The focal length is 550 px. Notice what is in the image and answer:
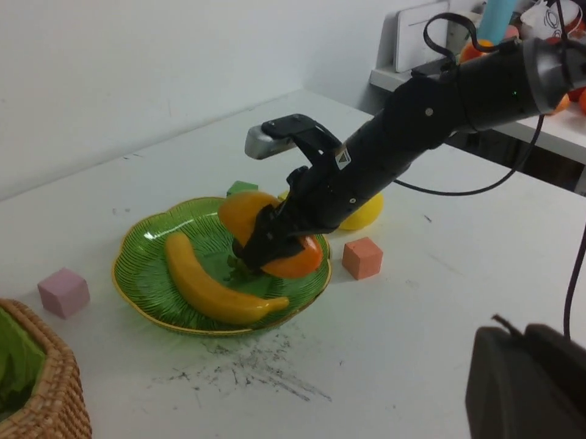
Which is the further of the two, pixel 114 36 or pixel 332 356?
pixel 114 36

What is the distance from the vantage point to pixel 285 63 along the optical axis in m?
1.068

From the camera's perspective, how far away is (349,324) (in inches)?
23.61

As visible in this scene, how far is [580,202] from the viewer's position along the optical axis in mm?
855

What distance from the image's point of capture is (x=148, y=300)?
595 millimetres

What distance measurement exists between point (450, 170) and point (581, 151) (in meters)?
0.306

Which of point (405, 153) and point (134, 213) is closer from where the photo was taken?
point (405, 153)

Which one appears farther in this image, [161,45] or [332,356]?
[161,45]

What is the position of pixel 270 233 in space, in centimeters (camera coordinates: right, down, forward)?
(-2.3, 1.4, 56.5)

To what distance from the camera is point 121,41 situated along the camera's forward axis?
793mm

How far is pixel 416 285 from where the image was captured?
661mm

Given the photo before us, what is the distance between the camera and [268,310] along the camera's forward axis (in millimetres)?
577

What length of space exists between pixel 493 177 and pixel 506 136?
15.15 inches

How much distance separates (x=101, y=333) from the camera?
0.569m

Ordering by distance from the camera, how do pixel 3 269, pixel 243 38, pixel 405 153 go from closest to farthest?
pixel 405 153 < pixel 3 269 < pixel 243 38

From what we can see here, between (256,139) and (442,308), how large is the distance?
29.8 cm

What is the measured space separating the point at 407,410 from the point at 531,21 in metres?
1.194

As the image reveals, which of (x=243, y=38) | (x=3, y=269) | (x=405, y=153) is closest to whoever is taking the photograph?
(x=405, y=153)

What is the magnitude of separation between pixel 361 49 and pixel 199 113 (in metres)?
0.460

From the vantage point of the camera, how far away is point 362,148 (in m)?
0.492

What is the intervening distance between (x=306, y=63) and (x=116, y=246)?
0.605 m

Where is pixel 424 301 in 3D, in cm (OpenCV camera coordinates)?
(15.3, 9.6, 63.9)

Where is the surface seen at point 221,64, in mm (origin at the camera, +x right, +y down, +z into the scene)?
(-122, -265, 948)
